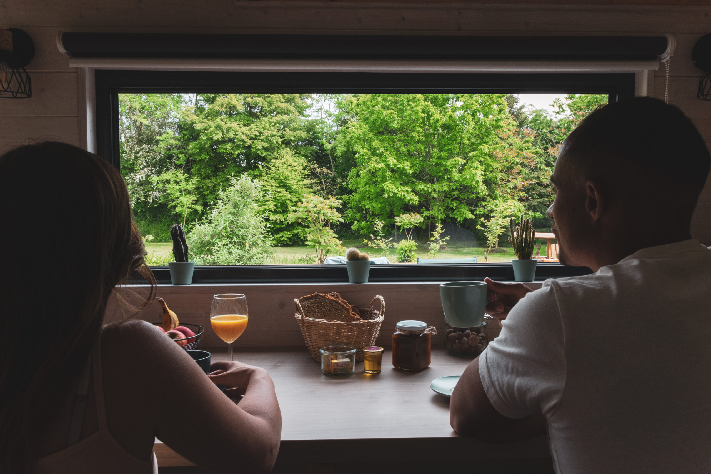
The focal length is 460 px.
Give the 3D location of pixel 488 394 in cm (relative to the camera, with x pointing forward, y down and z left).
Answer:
(83, 28, -24)

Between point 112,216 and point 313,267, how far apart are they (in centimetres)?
125

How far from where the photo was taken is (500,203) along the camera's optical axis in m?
1.97

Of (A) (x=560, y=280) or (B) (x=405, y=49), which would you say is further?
(B) (x=405, y=49)

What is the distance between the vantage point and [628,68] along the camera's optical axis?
1745mm

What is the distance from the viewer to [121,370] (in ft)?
2.21

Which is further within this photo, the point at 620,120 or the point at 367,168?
the point at 367,168

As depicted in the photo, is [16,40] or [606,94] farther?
[606,94]

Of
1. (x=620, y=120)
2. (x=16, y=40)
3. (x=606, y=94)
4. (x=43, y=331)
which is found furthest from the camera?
(x=606, y=94)

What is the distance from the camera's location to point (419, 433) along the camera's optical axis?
100 centimetres

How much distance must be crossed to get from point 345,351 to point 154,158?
3.85 ft

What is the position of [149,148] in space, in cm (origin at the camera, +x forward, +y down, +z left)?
(191, -37, 85)

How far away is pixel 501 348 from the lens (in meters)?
0.79

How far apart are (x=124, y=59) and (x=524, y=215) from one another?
1684mm

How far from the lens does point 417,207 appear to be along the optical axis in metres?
1.96

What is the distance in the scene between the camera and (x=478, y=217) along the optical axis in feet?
6.48

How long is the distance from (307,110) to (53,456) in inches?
60.6

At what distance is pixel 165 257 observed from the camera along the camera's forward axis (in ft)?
6.33

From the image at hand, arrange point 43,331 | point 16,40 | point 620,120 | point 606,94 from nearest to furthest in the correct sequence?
point 43,331
point 620,120
point 16,40
point 606,94

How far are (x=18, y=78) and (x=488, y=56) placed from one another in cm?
173

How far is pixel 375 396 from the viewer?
1221 millimetres

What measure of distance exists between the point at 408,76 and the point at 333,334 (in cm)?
108

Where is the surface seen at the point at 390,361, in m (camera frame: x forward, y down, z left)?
(1.53, 0.41, -0.11)
